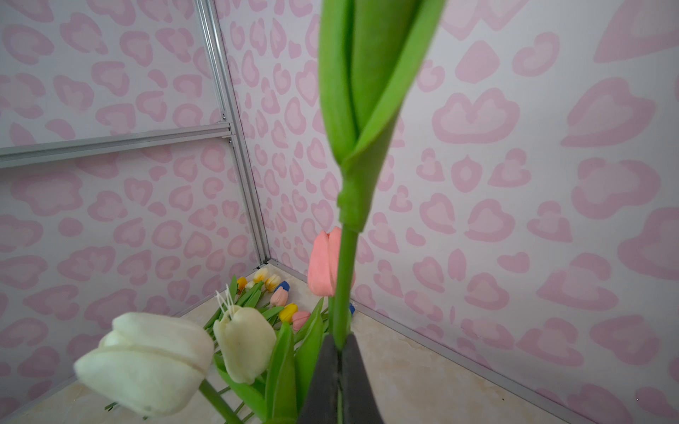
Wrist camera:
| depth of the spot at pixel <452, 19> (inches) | 12 |
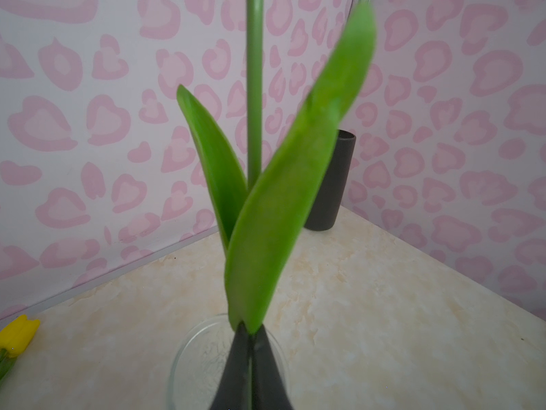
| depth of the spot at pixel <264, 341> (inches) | 3 |
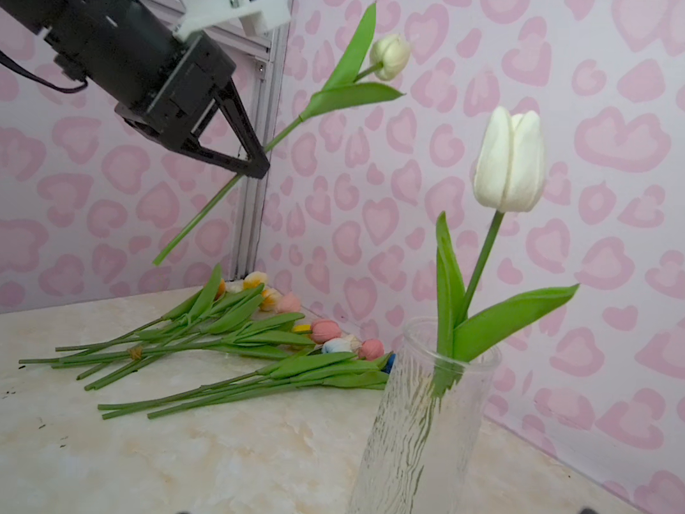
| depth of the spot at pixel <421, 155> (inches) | 26 |
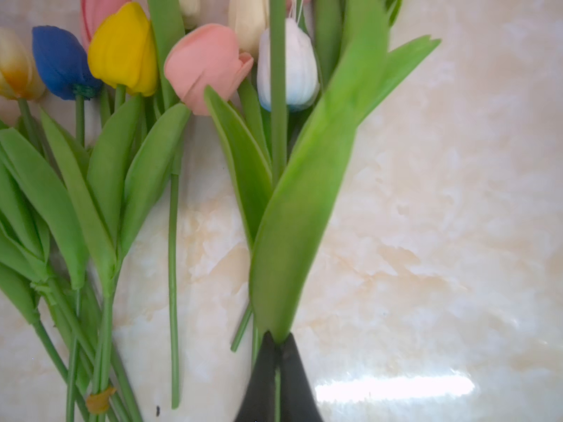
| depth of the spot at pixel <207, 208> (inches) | 7 |
